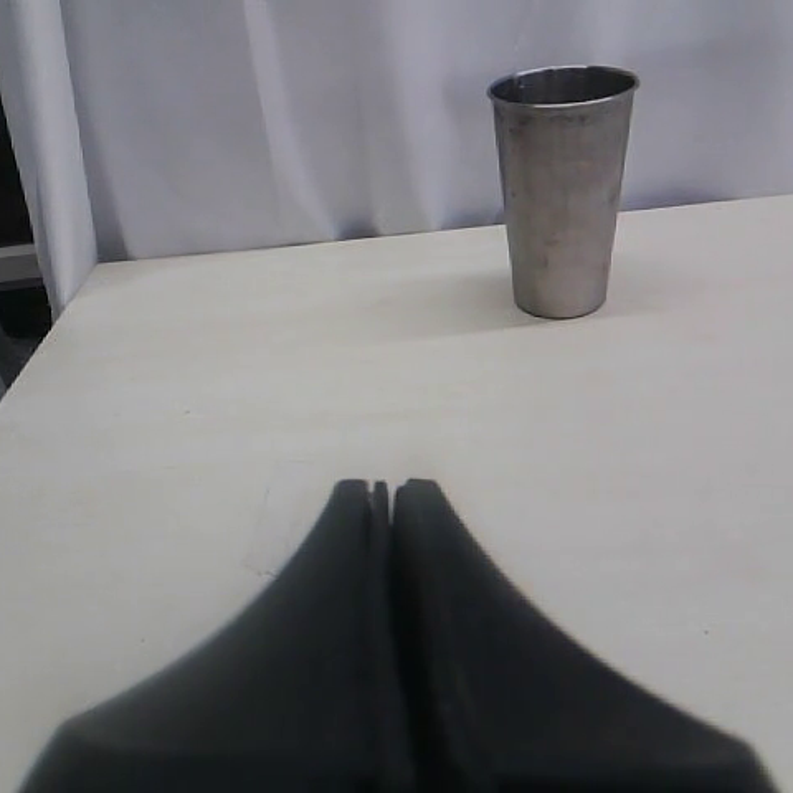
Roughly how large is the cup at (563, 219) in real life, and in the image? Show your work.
True size: about 15.9 cm
Edges: (563, 66), (563, 318)
Size in pixels = 318 - 66 = 252 px
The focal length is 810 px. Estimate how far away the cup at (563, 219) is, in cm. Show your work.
Distance from the camera = focal length * true size / size in pixels = 810 * 15.9 / 252 = 51.1 cm
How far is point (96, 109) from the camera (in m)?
0.639
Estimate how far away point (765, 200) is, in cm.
66.0
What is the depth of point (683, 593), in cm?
33.8
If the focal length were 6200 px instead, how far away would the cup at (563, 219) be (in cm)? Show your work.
Distance from the camera = focal length * true size / size in pixels = 6200 * 15.9 / 252 = 391.2 cm
